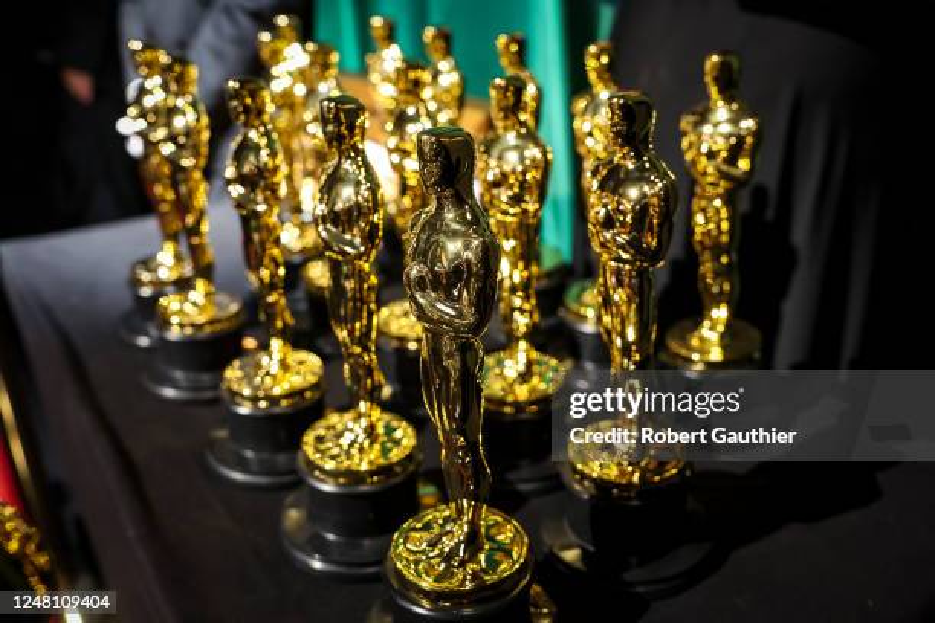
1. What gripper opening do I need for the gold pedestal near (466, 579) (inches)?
I'd estimate 3.6 inches.
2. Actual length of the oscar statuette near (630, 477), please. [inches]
Best guess, 13.3 inches.
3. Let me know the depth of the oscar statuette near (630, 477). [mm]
934 millimeters, roughly.
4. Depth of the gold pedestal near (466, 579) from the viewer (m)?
I'd say 0.856 meters.
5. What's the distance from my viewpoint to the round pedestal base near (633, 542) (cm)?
About 94.8 centimeters from the camera.
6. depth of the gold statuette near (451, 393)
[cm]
Approximately 85.4 centimeters.
